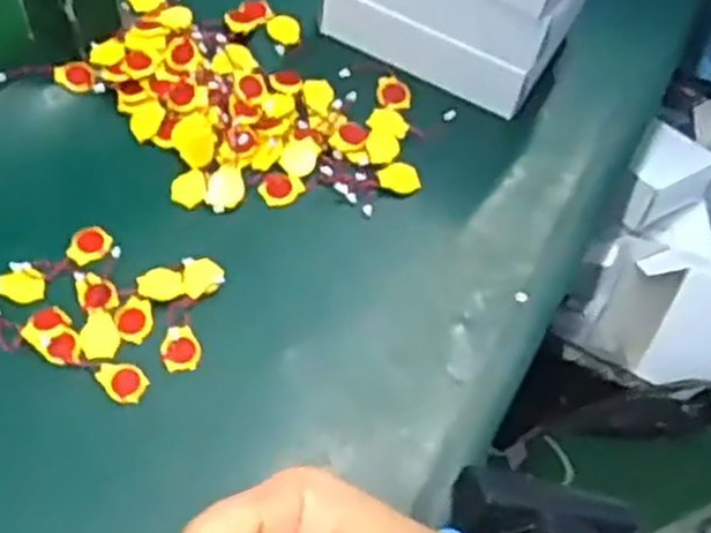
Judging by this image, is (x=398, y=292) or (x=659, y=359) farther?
(x=659, y=359)

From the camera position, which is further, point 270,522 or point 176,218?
point 176,218

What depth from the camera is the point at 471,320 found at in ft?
1.644

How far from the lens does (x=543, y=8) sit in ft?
1.644

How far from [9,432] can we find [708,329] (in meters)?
0.477

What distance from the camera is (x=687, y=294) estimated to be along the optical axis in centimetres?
65.8

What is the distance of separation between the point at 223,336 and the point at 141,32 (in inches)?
8.34

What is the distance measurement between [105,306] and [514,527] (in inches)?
9.64

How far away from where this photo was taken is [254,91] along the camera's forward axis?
1.800ft

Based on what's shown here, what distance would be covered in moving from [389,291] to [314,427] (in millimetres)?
90

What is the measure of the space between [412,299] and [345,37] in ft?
0.618

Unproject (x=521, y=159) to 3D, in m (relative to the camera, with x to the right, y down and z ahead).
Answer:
(0.098, -0.063, 0.557)

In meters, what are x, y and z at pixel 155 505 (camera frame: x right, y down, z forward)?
(-0.099, 0.119, 0.433)

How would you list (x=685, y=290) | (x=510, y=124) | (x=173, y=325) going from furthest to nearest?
(x=685, y=290)
(x=510, y=124)
(x=173, y=325)

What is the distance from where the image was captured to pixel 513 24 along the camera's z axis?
521mm

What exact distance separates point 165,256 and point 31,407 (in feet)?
0.362

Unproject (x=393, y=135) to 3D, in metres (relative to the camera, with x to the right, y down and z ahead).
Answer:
(0.022, -0.079, 0.555)

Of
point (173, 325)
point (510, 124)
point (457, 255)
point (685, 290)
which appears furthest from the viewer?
point (685, 290)

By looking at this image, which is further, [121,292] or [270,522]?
[121,292]

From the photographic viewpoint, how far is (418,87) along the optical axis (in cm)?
57.9

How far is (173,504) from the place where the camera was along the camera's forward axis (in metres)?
0.435

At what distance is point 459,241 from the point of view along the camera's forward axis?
1.721 ft

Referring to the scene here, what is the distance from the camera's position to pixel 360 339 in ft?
1.617
